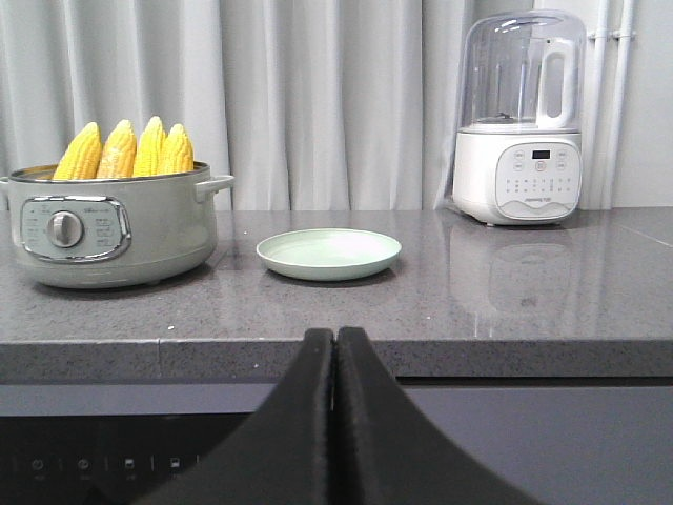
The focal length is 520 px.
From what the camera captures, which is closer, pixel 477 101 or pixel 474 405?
pixel 474 405

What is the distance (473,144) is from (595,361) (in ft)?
1.664

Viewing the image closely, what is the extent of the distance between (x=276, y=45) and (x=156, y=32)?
237mm

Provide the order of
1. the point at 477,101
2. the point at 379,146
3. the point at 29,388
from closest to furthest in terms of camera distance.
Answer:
1. the point at 29,388
2. the point at 477,101
3. the point at 379,146

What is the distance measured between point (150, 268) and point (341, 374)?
1.789 ft

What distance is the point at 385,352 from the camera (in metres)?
0.498

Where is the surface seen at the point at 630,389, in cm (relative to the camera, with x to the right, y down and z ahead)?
(28.4, 14.9, 51.3)

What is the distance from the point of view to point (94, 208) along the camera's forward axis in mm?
568

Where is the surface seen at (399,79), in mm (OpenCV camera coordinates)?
(122, -310, 1036)

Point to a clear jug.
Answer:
(517, 120)

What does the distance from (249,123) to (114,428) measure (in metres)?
0.709

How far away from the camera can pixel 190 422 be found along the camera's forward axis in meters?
0.503

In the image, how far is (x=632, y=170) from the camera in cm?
109.6

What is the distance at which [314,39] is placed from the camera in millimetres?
1033

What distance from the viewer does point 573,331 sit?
0.506 metres

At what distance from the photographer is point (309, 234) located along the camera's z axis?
79.2 centimetres

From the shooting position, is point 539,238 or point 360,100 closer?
point 539,238

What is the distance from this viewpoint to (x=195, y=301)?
57.7 cm
